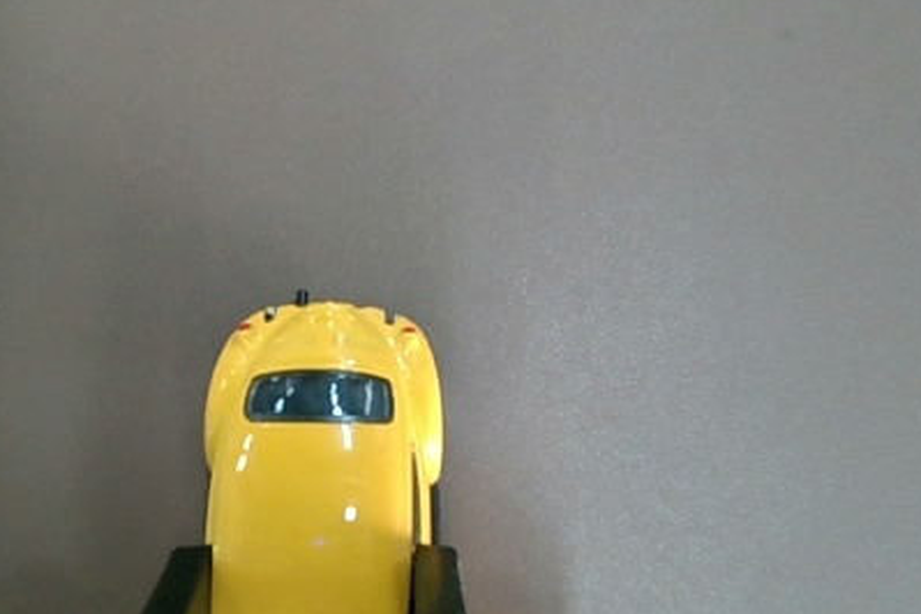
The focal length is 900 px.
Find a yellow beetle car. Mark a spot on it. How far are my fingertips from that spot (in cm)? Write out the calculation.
Where the fingertips would meet: pixel (311, 597), depth ≈ 16.4 cm
Yellow beetle car: pixel (326, 393), depth ≈ 14.7 cm
Ahead = object depth − fingertip depth = 14.7 − 16.4 = -1.7 cm
Right of the fingertips ≈ 0.4 cm
Down from the fingertips ≈ -4.0 cm
Distance = √(ahead² + right² + down²) = √((-1.7)² + 0.4² + (-4.0)²) = 4.4 cm
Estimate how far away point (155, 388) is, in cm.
18.8
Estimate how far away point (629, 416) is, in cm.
18.3
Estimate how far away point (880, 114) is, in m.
0.19
